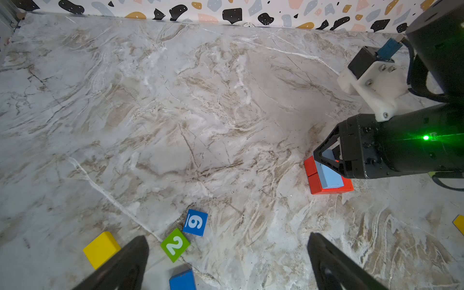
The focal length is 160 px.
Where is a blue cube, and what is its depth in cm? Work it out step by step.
Location: (195, 222)
Endpoints: (186, 220), (205, 225)
Size in the image = sqrt((205 - 186)^2 + (225 - 220)^2) = 20 px
Actual size ≈ 2.8 cm
Distance from the camera = focal length * actual size / size in the image = 160 * 2.8 / 20 = 22.4 cm
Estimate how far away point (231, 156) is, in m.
0.302
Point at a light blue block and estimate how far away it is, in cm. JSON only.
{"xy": [329, 177], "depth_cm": 26.1}
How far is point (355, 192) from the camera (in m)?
0.306
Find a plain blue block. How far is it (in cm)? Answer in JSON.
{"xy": [182, 281], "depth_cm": 21.2}
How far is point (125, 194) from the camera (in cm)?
25.6
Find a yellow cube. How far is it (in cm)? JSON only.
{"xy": [104, 247], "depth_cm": 21.5}
